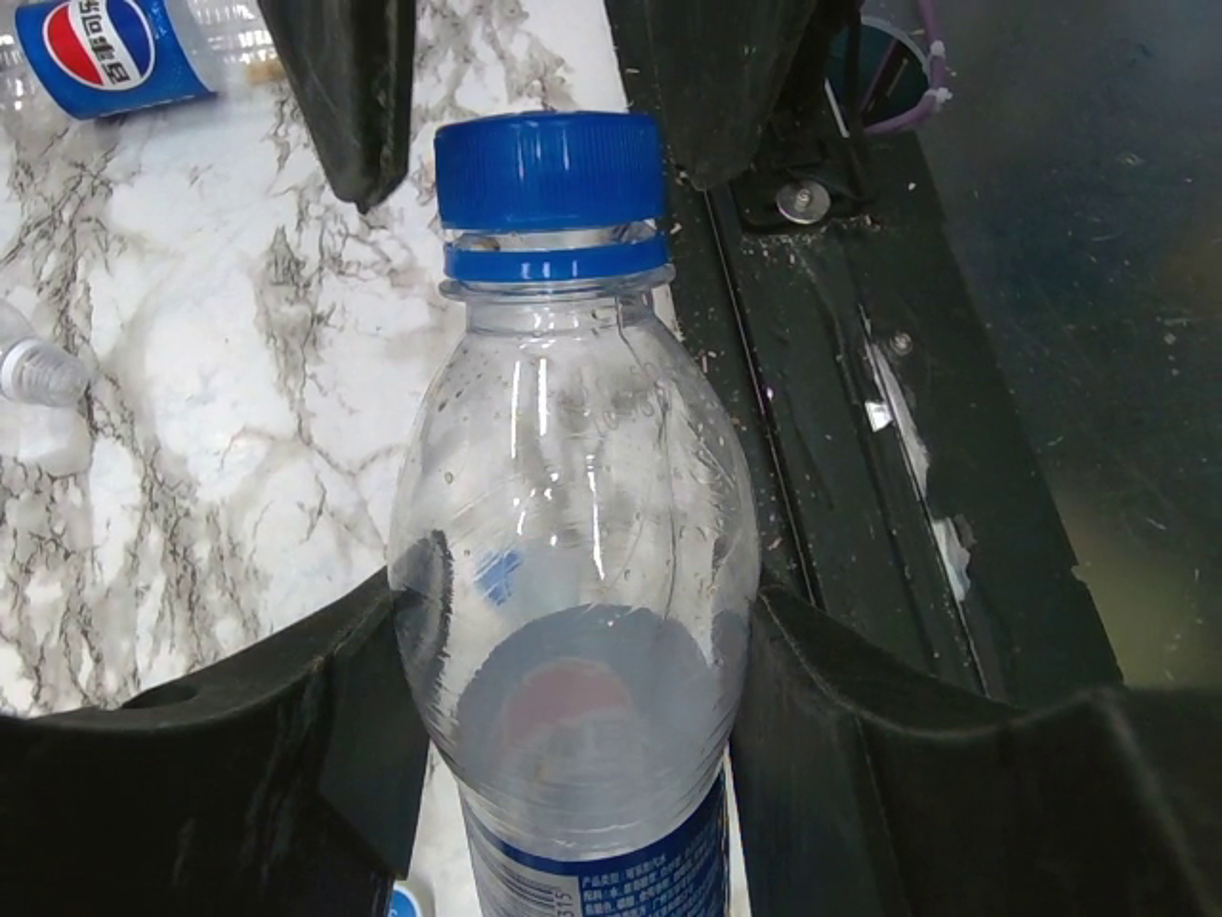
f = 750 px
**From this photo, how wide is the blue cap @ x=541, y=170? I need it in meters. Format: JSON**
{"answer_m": 0.013}

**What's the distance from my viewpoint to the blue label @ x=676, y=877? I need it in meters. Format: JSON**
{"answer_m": 0.113}

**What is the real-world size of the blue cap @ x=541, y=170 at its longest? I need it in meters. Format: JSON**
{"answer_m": 0.027}

